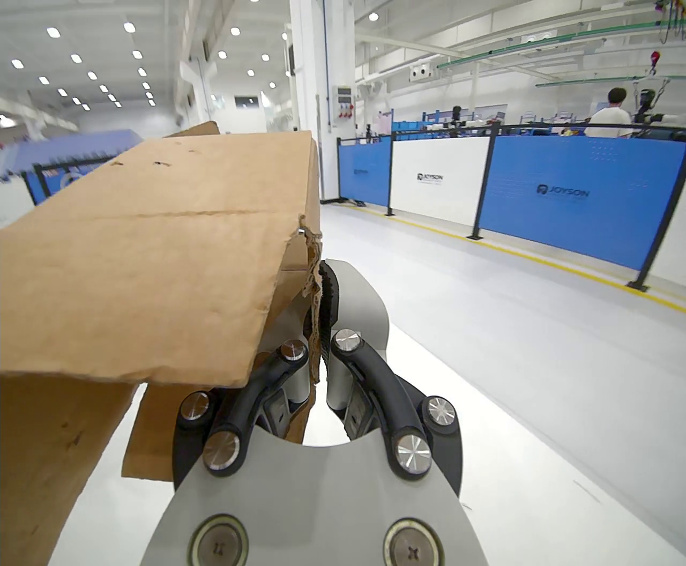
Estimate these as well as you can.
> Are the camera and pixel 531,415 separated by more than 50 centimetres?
yes
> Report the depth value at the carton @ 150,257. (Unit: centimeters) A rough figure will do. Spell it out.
seven centimetres
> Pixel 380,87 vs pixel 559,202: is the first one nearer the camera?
no
